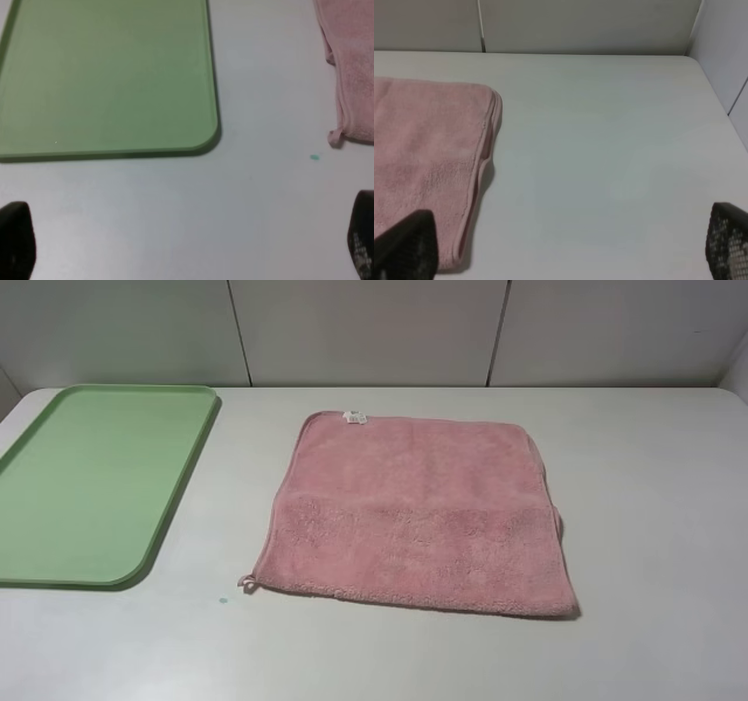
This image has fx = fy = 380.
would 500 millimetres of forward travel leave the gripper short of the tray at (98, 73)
nope
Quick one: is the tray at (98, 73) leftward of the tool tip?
yep
